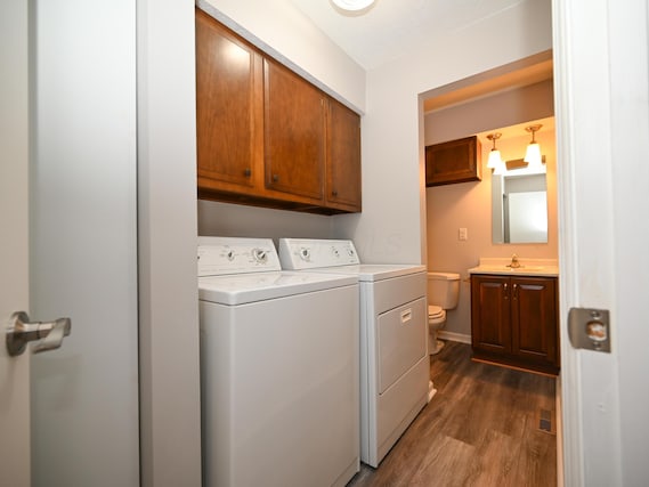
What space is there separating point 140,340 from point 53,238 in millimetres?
338

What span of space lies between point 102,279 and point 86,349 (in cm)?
17

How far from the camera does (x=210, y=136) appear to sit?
4.17ft

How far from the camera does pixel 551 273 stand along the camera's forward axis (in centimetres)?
227

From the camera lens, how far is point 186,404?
0.85m

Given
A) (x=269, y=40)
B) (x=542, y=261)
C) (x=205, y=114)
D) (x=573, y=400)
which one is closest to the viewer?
(x=573, y=400)

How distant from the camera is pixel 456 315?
3110mm

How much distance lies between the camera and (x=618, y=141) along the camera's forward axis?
16.0 inches

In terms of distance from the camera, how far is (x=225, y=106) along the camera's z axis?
4.35 ft

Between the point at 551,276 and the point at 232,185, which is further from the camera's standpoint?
the point at 551,276

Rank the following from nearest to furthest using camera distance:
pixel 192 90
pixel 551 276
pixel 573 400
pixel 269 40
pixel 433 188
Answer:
pixel 573 400 < pixel 192 90 < pixel 269 40 < pixel 551 276 < pixel 433 188

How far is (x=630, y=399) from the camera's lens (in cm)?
40

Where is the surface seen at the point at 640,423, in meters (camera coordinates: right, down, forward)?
(0.45, 0.26, 0.40)

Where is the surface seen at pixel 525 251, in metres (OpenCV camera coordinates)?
(1.98, 0.08, 2.76)

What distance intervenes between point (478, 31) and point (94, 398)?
8.31 ft

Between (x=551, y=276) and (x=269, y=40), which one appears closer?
(x=269, y=40)

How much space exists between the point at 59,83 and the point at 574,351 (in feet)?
3.91

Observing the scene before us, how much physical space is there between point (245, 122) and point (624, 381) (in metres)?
1.54

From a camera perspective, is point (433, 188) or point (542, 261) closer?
point (542, 261)

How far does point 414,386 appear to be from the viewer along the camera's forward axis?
175 cm

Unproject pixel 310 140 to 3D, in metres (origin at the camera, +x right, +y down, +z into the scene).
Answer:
(-0.08, -0.65, 1.78)

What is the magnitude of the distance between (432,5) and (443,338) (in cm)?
299

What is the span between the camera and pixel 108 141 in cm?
75
